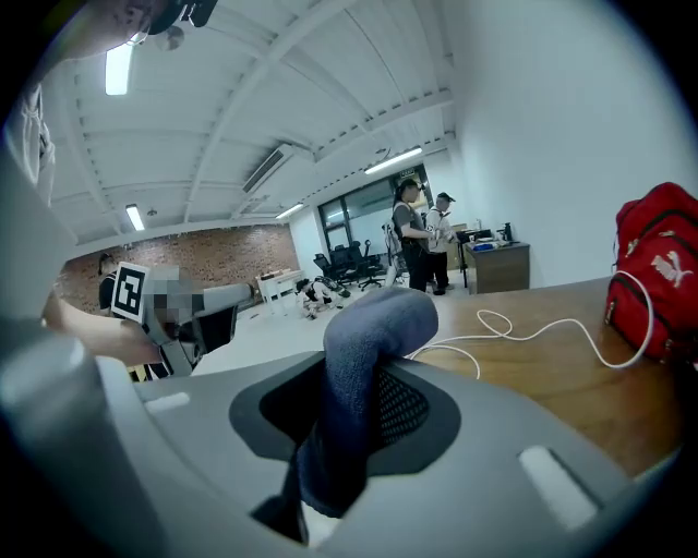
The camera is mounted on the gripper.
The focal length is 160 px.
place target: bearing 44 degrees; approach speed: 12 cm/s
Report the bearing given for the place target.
The bearing given for the place target is 44 degrees.
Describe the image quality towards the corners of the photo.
Dark and distorted by a fisheye lens.
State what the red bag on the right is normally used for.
It is a backpack, normally used for carrying personal belongings.
At what distance from the camera does the spot at (359, 222) appear? Tell me briefly.
Looks like 463cm.
How far is the cloth located at (364, 339) from where the picture was taken? Answer in a sentence.
The cloth located at (364, 339) sits about 8cm away.
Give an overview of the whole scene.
A wide-angle view shows a bright room with a white beamed ceiling, a brick wall and strip lights. In the foreground, a grey device holds a dark blue piece of fabric beside a wooden table with a white cable and a red bag on it. Two people stand further back near a desk, with black office chairs behind them.
